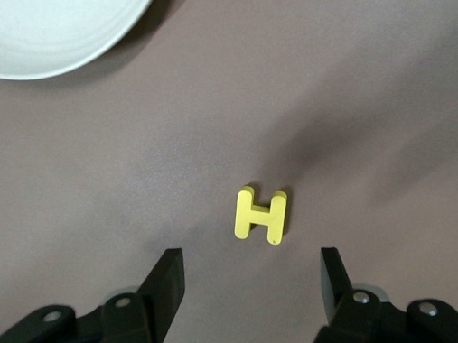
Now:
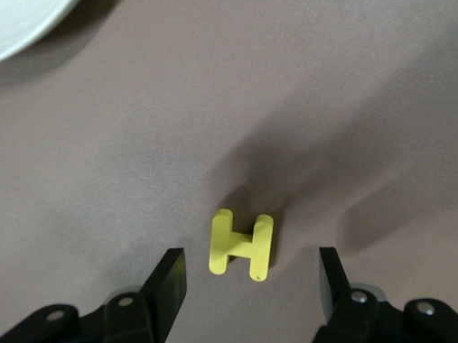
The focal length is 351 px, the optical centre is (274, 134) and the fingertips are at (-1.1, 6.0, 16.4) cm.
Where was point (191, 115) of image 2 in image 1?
[221, 110]
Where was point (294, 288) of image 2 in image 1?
[303, 252]
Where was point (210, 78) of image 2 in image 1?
[238, 81]
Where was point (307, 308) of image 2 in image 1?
[314, 268]
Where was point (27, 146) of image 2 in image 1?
[87, 134]
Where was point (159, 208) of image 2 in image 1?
[194, 185]
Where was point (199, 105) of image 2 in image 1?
[228, 102]
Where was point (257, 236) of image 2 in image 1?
[274, 208]
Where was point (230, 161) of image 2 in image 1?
[253, 147]
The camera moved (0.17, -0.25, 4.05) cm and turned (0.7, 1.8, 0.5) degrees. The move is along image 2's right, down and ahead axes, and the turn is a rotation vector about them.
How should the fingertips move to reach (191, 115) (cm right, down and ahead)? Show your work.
In image 1: (221, 110)
Lens distortion: small
With the camera's turn undone = (221, 110) rotated by (-0.7, -1.8, -0.5) degrees = (210, 115)
Disparity in x = 210 - 191 = 19 px
Pixels from centre = 210 - 274 = -64 px
Depth = (focal length * move right - pixels from centre * move ahead) / disparity = (351 * 0.17 - (-64) * 4.05) / 19 = (59.67 - (-259.2)) / 19 = 318.87 / 19 = 16.8 cm
Right of the camera = (x - centre x) * depth / focal length = (191 - 274) * 16.8 / 351 = -4.0 cm
Down from the camera = (y - centre y) * depth / focal length = (115 - 134) * 16.8 / 351 = -0.9 cm
Offset = (right, down, depth) - fingertips = (-4.0, -0.9, 16.8) - (-1.1, 6.0, 16.4) = (-2.9, -6.9, 0.4) cm
If I closed now, would that point be between the fingertips? no
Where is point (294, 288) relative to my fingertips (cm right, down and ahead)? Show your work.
In image 1: (303, 252)
Lens distortion: small
With the camera's turn undone = (303, 252) rotated by (-0.7, -1.8, -0.5) degrees = (293, 256)
Disparity in y = 256 - 288 = -32 px
Pixels from centre = 256 - 134 = 122 px
Depth = (focal length * move down - pixels from centre * move ahead) / disparity = (351 * (-0.25) - 122 * 4.05) / (-32) = (-87.75 - 494.1) / (-32) = -581.85 / (-32) = 18.2 cm
Right of the camera = (x - centre x) * depth / focal length = (294 - 274) * 18.2 / 351 = 1.0 cm
Down from the camera = (y - centre y) * depth / focal length = (288 - 134) * 18.2 / 351 = 8.0 cm
Offset = (right, down, depth) - fingertips = (1.0, 8.0, 18.2) - (-1.1, 6.0, 16.4) = (2.1, 2.0, 1.8) cm
If I closed now, would that point be between the fingertips? no
